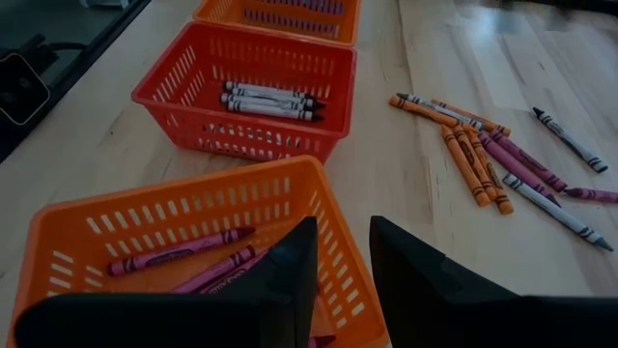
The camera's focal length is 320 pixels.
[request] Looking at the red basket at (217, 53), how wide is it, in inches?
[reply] 6.0 inches
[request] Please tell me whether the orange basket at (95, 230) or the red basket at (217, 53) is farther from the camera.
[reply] The red basket
